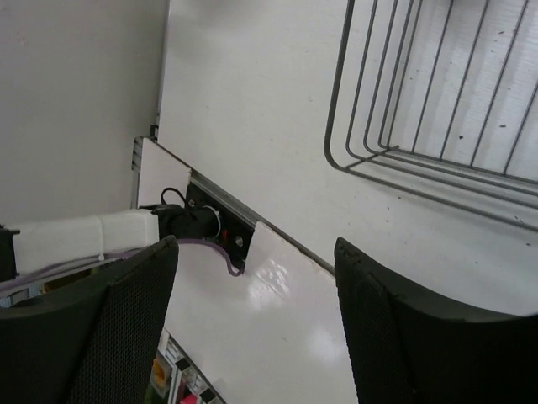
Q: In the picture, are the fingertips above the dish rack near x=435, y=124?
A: No.
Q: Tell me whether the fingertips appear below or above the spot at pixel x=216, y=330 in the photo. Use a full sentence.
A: In the photo, the fingertips are above the spot at pixel x=216, y=330.
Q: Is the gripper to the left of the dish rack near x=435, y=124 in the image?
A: yes
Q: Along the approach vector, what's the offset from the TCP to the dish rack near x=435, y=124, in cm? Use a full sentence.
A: Counting only the direction the gripper points, the dish rack near x=435, y=124 is ahead of the jaw tips by 22.4 centimetres.
